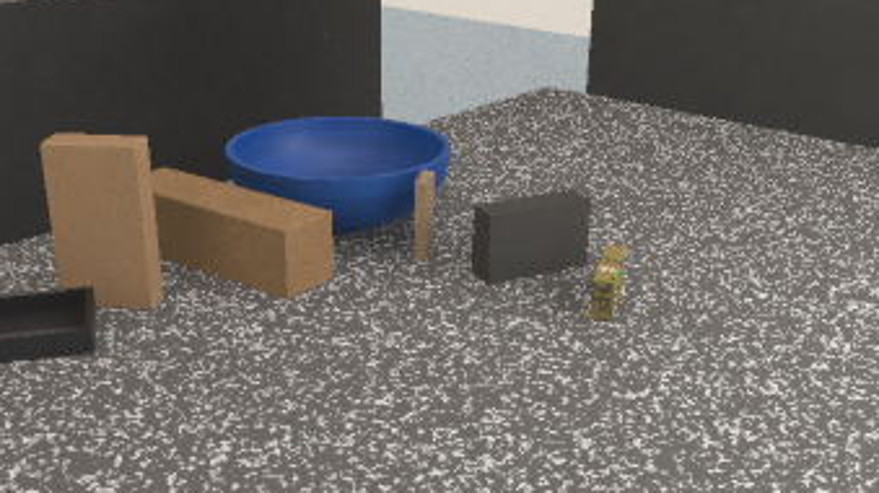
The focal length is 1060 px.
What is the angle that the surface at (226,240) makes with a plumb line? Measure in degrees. ~0 degrees
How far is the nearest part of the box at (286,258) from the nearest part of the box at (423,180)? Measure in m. ~0.057 m
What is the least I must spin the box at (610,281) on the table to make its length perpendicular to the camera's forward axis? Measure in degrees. ~74 degrees
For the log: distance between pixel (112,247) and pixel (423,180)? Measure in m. ~0.188 m
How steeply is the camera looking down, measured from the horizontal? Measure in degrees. ~22 degrees
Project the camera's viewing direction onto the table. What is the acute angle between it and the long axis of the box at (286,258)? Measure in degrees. ~55 degrees
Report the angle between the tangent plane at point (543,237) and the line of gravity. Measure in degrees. ~0 degrees
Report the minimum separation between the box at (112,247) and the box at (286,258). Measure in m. ~0.038 m
